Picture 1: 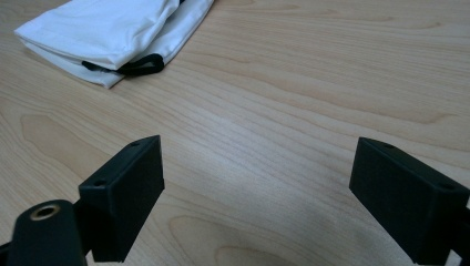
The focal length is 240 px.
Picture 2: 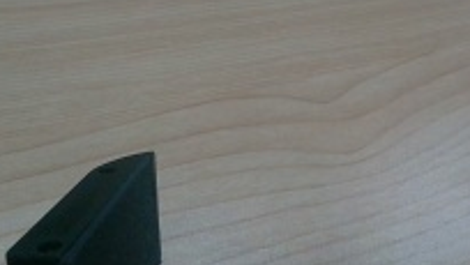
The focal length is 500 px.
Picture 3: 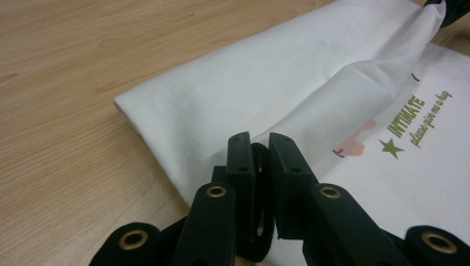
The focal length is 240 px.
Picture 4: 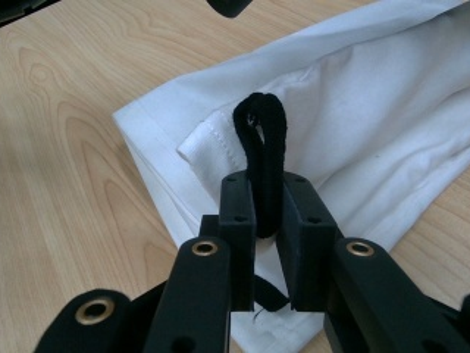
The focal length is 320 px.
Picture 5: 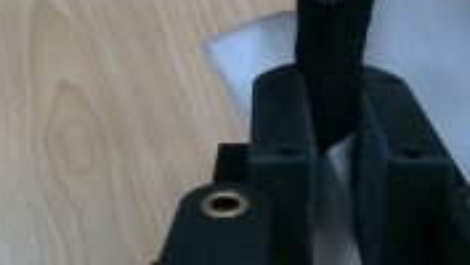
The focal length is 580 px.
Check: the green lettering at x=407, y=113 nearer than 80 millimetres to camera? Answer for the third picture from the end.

No.

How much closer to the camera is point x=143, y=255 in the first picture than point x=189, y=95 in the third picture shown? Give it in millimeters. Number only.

30

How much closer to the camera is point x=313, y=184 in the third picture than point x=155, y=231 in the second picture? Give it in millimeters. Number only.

25

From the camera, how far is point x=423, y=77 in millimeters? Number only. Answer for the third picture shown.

235

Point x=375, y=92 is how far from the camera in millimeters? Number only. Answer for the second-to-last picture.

149

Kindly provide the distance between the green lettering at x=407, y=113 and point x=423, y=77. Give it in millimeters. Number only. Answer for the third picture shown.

69

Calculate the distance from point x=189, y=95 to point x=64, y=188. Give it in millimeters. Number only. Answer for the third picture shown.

85

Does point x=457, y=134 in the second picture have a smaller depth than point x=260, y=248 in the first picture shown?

No.

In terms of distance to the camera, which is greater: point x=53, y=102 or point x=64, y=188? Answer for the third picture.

point x=53, y=102

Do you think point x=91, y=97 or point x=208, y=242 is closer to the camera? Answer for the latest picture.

point x=208, y=242

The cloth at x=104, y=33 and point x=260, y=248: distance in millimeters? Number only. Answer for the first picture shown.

233

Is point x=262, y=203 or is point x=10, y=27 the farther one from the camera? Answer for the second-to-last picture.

point x=10, y=27

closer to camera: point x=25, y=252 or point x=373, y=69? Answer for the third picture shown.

point x=25, y=252

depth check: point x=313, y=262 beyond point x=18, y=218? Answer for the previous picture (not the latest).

No.

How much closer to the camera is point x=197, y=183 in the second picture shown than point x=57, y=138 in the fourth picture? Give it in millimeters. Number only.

90

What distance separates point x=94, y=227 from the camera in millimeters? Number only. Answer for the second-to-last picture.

182

